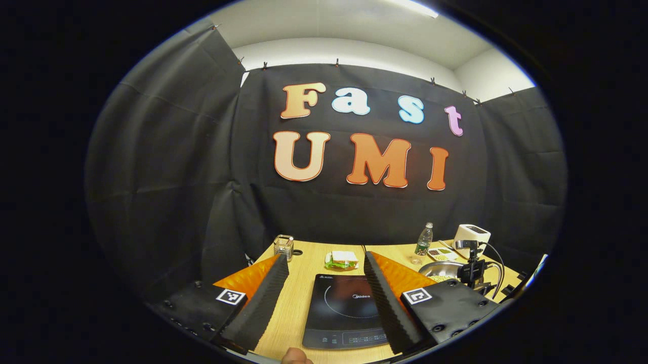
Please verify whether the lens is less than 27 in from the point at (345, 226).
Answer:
Nope.
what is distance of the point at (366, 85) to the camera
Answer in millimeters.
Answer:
858 mm.
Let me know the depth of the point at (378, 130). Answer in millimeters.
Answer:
853 mm.
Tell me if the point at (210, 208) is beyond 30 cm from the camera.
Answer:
Yep.
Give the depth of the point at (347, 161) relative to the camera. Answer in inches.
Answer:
34.1 in.
